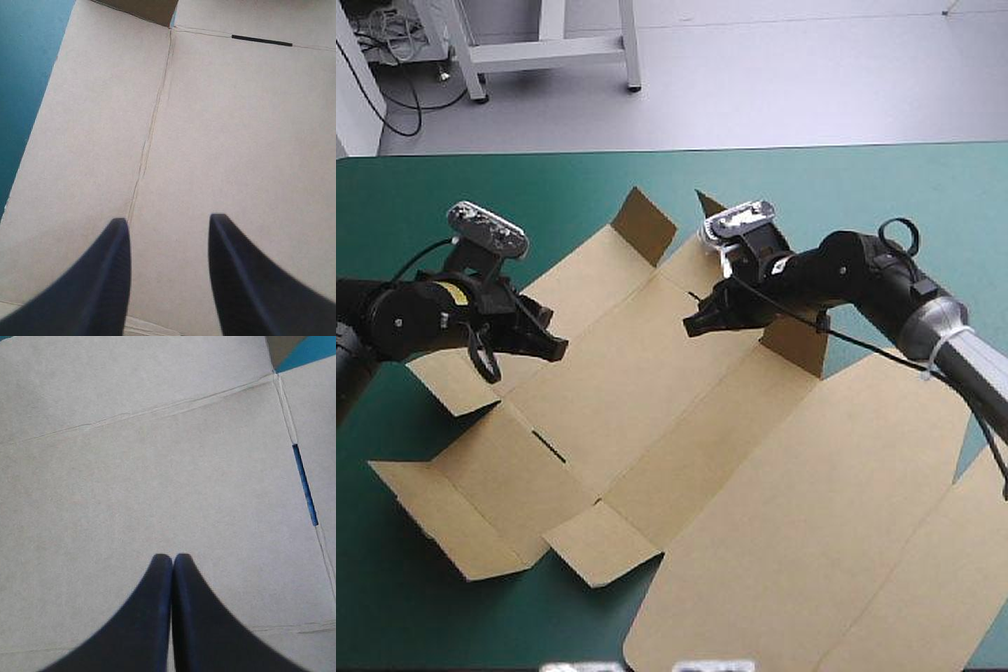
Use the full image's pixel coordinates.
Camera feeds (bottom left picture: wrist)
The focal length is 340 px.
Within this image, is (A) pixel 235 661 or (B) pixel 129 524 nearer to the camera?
(A) pixel 235 661

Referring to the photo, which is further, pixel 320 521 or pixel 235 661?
pixel 320 521

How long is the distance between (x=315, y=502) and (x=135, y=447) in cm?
14.5

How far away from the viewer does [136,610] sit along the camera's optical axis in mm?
83

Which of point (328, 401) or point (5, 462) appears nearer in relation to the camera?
point (328, 401)

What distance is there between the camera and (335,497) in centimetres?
23.8

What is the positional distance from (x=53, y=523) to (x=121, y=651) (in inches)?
9.41

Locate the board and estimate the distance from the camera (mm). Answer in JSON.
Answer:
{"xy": [140, 476], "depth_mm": 279}

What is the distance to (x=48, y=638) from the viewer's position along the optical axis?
0.263 metres

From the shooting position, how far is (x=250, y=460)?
260mm

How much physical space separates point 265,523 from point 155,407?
0.134 m

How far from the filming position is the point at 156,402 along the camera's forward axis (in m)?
0.294

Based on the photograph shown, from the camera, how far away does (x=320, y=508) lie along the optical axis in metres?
0.239

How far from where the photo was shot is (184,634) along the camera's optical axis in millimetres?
74

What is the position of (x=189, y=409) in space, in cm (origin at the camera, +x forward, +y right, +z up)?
(28.4, 1.8, 7.9)

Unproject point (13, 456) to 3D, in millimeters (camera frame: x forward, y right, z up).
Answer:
(315, -141, 43)

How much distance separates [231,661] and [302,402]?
0.795 feet

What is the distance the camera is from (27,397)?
1.084 ft
